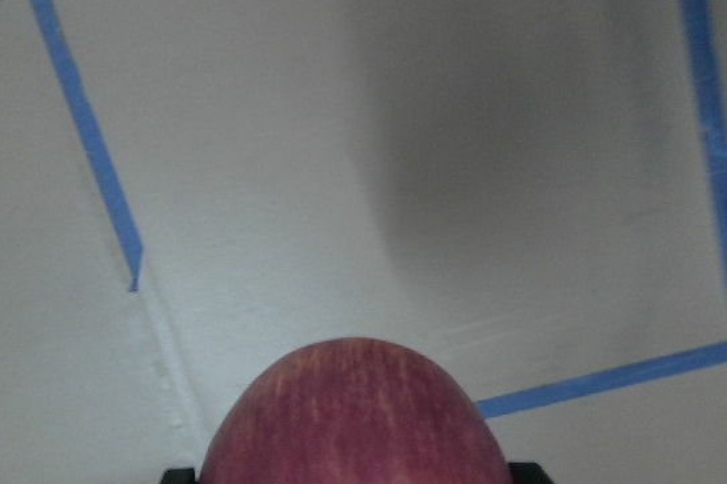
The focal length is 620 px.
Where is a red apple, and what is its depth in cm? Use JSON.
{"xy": [355, 471], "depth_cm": 12.6}
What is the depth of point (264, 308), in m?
0.281
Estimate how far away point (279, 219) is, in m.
0.269
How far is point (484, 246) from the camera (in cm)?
26.2
